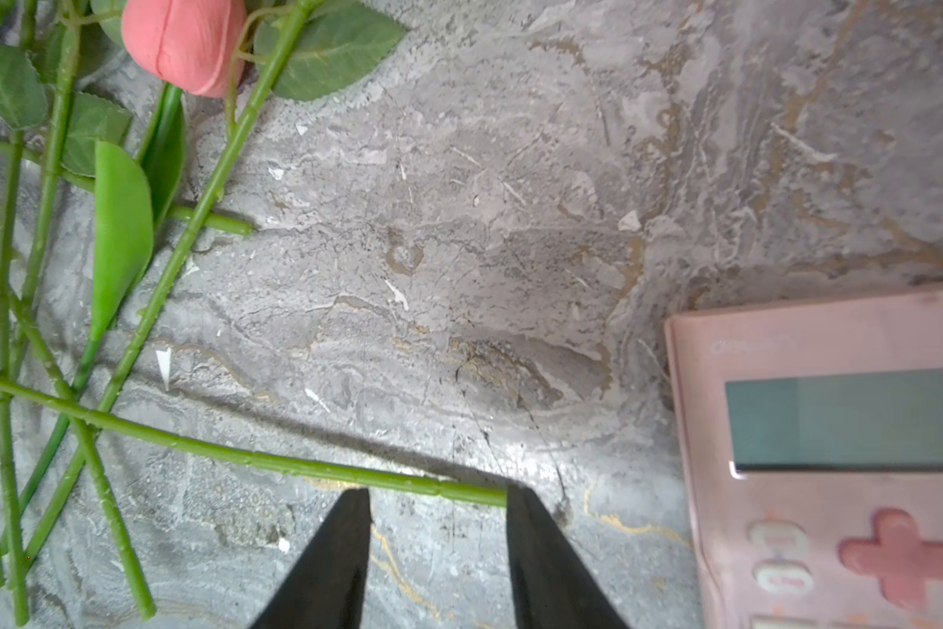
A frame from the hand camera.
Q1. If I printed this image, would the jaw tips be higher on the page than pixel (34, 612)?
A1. yes

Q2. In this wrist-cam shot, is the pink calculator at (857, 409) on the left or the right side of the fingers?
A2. right

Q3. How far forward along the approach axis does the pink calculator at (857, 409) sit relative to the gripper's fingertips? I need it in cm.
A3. 1.2 cm

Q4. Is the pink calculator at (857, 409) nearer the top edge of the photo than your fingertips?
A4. yes

